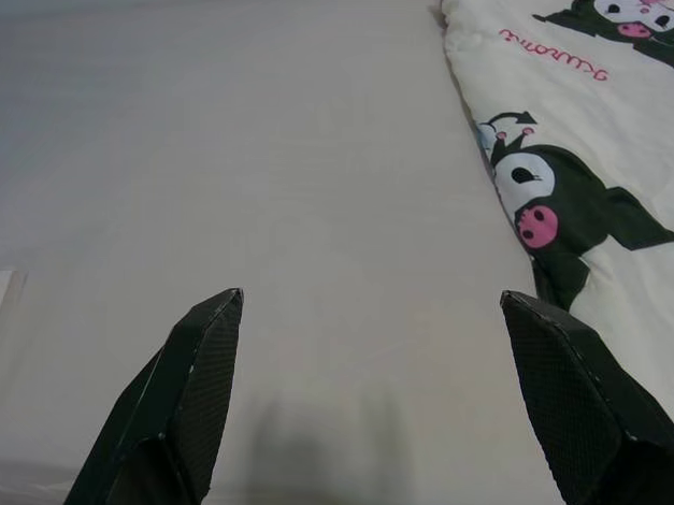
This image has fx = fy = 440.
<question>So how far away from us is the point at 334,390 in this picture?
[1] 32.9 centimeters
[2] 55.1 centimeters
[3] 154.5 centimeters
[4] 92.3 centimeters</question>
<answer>1</answer>
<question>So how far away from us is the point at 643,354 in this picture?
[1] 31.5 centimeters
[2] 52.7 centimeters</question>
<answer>1</answer>
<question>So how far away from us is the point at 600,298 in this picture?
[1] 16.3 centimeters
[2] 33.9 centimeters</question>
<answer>2</answer>
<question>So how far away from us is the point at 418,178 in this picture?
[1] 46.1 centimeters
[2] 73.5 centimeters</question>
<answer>1</answer>
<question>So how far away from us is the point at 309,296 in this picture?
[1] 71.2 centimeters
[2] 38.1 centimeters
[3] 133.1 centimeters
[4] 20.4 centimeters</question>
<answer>2</answer>
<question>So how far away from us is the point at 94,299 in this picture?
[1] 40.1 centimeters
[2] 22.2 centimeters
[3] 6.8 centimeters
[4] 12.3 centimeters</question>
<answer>1</answer>
